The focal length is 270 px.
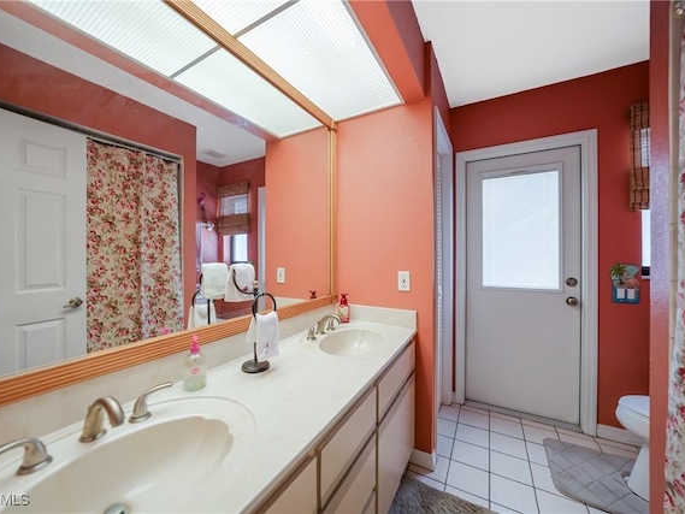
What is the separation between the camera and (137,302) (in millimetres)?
810

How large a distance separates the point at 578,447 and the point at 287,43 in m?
2.90

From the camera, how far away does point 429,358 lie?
5.27 feet

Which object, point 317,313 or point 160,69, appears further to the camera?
point 317,313

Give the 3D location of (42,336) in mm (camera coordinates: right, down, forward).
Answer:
(-734, 193, 616)

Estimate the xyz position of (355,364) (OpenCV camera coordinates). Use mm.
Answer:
(47, 433, 1083)

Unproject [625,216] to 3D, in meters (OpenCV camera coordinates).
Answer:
(1.83, -0.27, 1.83)

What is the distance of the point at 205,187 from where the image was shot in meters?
1.04

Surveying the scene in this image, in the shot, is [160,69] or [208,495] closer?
[208,495]

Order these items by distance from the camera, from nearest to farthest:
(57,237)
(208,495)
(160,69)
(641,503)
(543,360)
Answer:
(208,495)
(57,237)
(160,69)
(641,503)
(543,360)

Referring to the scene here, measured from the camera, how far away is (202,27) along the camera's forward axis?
0.99m

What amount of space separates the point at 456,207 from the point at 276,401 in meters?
2.08

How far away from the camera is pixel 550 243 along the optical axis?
206 cm

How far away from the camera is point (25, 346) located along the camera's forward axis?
584mm

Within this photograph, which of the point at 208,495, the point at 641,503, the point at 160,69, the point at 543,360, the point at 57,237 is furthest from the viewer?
the point at 543,360

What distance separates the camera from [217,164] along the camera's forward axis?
1.10 metres

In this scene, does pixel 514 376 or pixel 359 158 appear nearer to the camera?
pixel 359 158

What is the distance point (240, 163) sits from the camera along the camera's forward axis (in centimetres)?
122

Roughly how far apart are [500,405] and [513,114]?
2.29 meters

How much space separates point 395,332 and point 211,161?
4.15ft

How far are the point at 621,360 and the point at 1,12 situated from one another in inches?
125

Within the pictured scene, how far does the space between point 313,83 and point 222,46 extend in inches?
20.9

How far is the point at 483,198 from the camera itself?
225cm
